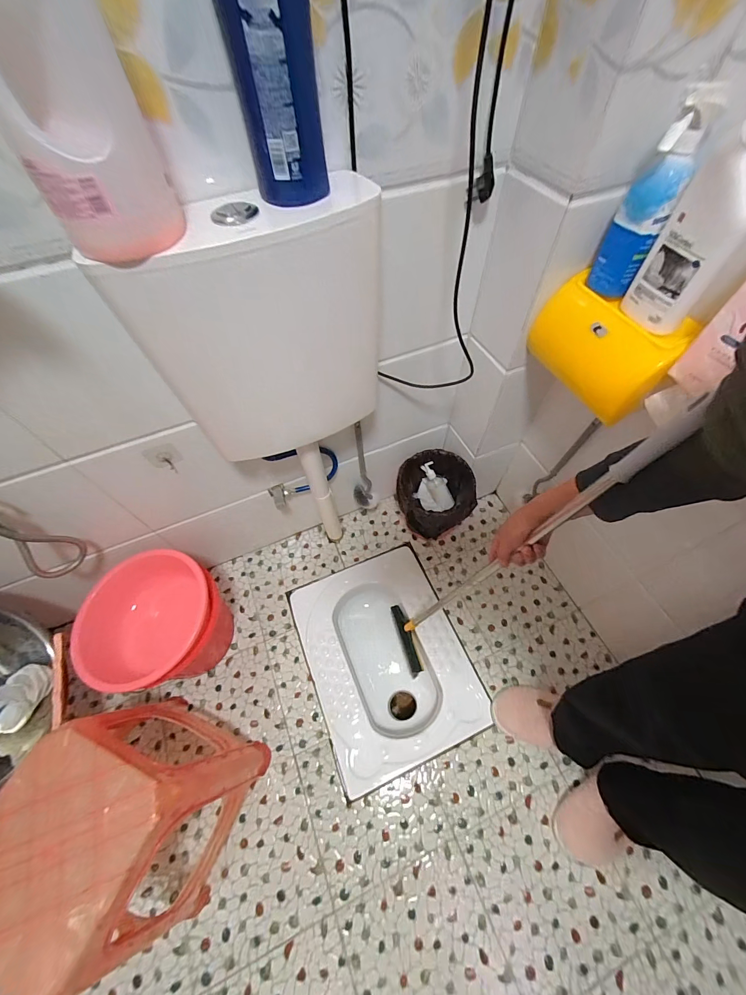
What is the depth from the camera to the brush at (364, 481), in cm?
105.5
